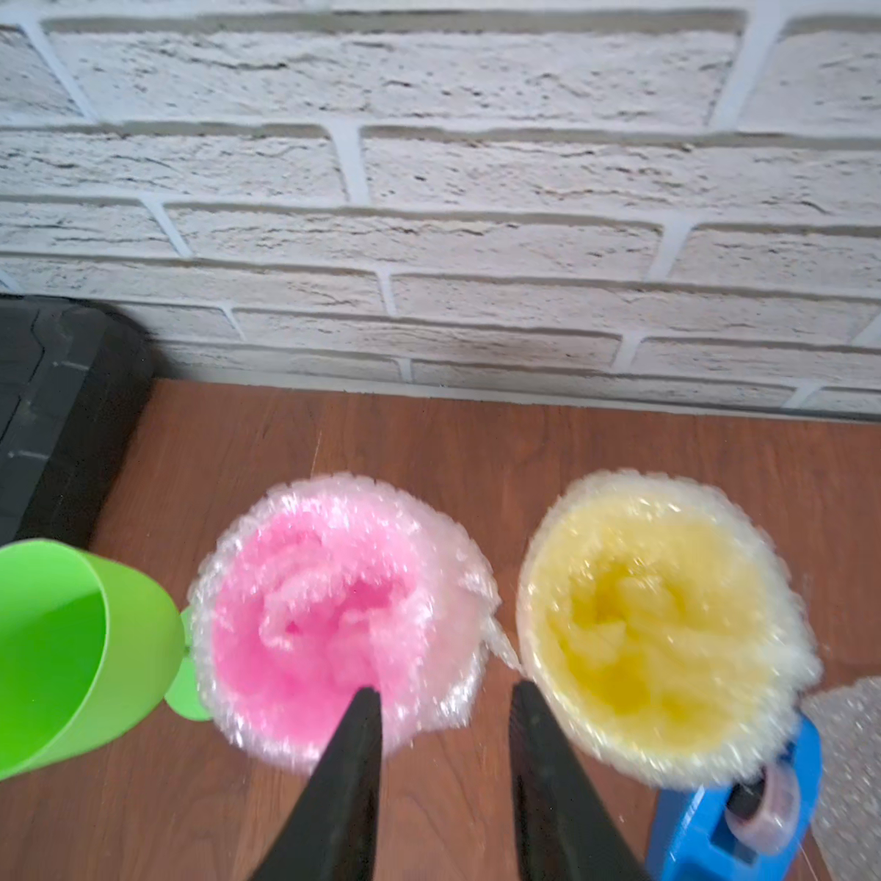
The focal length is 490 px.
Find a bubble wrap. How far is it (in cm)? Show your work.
Position in the image: (344, 592)
Edges: (193, 650), (495, 586)
Size in pixels = sqrt((495 - 193)**2 + (650 - 586)**2) = 309 px
Actual size ~ 11.5 cm
Distance = focal length * actual size / size in pixels = 490 * 11.5 / 309 = 18.2 cm
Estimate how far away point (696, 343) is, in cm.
34.4
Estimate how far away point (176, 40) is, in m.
0.220
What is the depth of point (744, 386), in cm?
37.9
